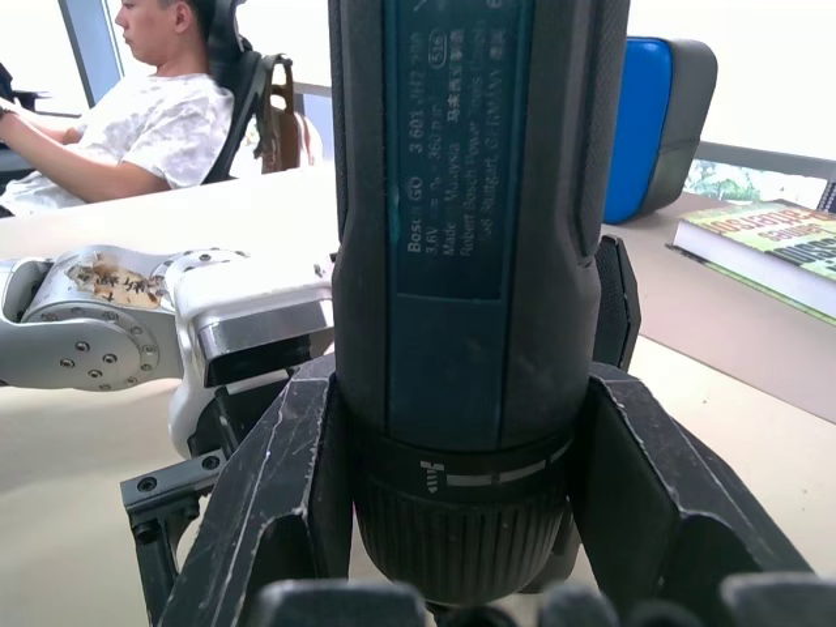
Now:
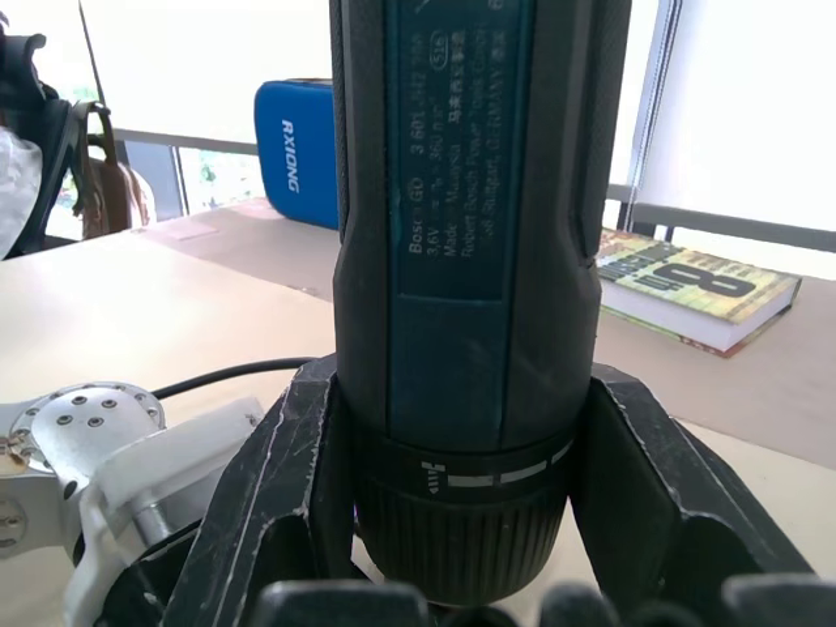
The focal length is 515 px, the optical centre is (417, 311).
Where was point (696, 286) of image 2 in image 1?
out of view
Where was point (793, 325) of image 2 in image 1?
out of view
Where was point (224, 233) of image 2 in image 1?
hidden
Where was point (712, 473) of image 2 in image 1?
on the gripper
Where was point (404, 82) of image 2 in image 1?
on the gripper
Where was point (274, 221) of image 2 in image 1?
hidden
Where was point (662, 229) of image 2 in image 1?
out of view
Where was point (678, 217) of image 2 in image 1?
out of view
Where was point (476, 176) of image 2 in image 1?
on the gripper
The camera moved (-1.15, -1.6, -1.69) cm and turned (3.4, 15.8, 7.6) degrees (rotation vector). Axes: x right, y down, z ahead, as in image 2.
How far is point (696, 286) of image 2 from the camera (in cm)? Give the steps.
Match in image 1: out of view, so can't triangulate
Estimated depth ≈ 47.5 cm
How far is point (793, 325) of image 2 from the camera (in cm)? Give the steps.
Match in image 1: out of view, so can't triangulate
Estimated depth ≈ 47.6 cm
